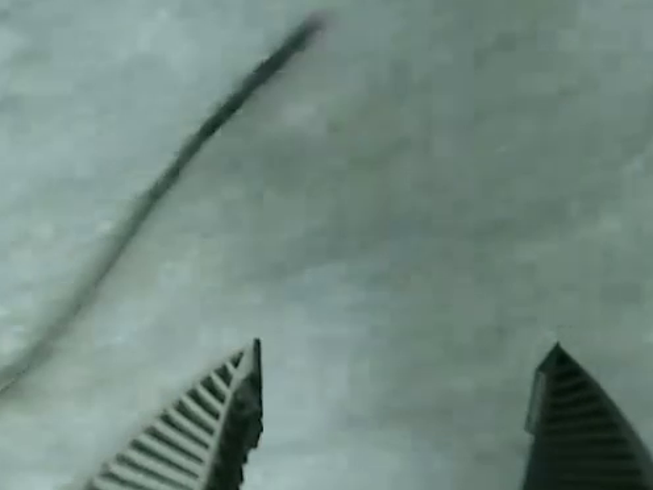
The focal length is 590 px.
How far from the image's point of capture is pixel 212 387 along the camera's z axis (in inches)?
4.23

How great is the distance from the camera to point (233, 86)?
0.459 feet

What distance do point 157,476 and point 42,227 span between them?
0.082 meters

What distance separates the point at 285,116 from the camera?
0.460 feet

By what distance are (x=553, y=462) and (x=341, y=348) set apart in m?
0.062

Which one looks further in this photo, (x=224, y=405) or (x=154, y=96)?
(x=154, y=96)

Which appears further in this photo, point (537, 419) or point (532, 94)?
point (532, 94)

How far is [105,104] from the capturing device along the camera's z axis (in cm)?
14.1

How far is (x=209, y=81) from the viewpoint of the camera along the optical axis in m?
0.140

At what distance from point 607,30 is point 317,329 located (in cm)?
9.5

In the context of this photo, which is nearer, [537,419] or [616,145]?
[537,419]

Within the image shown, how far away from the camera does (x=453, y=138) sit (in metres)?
0.139

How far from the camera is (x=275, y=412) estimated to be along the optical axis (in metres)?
0.147

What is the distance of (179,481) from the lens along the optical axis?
0.085 m

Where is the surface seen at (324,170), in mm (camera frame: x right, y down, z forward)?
(0, -18, 141)

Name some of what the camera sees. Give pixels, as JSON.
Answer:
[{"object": "black cord", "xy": [154, 195]}]

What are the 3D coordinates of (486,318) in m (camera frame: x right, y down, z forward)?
(0.039, 0.018, 0.143)

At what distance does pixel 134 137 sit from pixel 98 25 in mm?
27
